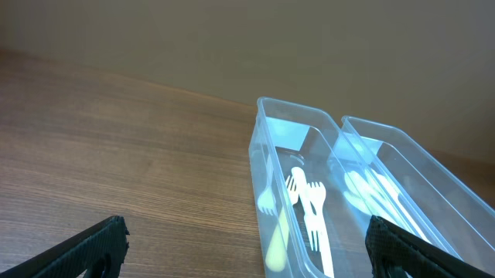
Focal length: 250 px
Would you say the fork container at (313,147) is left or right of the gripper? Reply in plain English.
In this image, the fork container at (313,147) sits on the gripper's right.
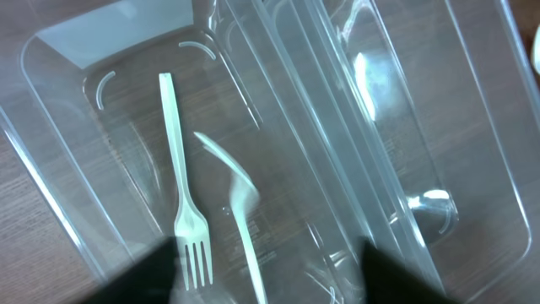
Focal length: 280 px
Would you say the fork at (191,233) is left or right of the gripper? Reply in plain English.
In this image, the fork at (191,233) sits on the gripper's left.
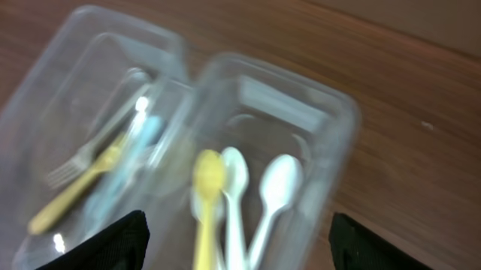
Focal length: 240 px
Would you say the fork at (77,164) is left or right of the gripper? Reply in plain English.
In this image, the fork at (77,164) sits on the gripper's left.
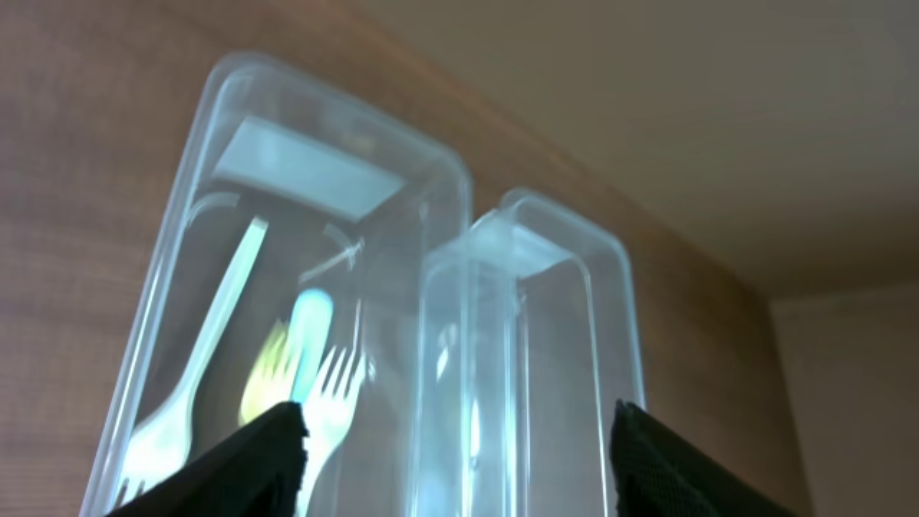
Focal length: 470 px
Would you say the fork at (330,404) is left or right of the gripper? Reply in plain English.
In this image, the fork at (330,404) sits on the gripper's left.
